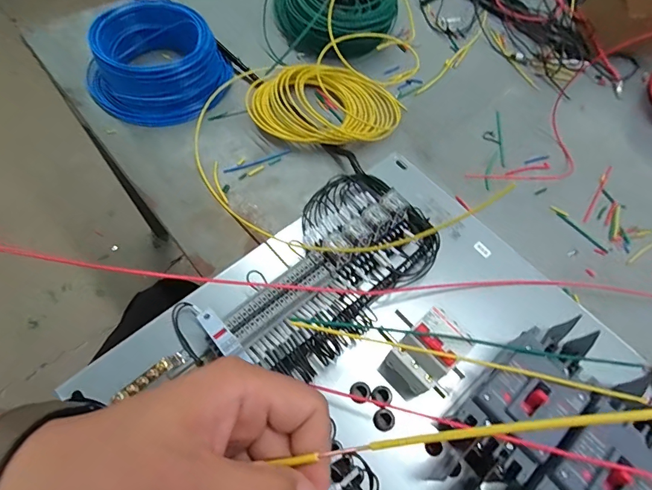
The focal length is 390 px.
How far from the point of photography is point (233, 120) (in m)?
0.61

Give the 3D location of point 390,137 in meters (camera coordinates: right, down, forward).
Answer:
(0.099, -0.164, 0.605)

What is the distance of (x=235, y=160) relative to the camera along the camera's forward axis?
1.883ft

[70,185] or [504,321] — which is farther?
[70,185]

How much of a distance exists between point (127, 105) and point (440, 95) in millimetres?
491

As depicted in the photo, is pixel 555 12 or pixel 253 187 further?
pixel 555 12

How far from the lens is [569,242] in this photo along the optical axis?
541 mm

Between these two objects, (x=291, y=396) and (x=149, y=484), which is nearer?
(x=149, y=484)

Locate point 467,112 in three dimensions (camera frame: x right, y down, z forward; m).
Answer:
(0.232, -0.217, 0.648)

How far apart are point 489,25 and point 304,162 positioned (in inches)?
19.42

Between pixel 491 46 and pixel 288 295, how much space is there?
2.077ft

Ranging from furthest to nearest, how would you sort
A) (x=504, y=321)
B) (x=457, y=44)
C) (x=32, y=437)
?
(x=457, y=44)
(x=504, y=321)
(x=32, y=437)

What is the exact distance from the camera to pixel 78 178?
4.094ft

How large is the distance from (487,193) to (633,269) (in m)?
0.21

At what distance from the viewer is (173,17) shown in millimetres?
636

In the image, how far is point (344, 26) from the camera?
2.245 feet

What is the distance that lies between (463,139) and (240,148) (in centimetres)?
34.6

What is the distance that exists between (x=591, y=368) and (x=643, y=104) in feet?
1.85

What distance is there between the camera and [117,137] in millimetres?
583

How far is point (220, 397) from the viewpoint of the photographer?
17.3cm

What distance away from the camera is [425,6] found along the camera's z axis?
2.582ft

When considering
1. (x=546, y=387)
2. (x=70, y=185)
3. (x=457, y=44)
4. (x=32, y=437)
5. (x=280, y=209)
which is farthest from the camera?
(x=70, y=185)

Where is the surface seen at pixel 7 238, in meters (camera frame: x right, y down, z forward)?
(-0.923, -0.019, 1.153)
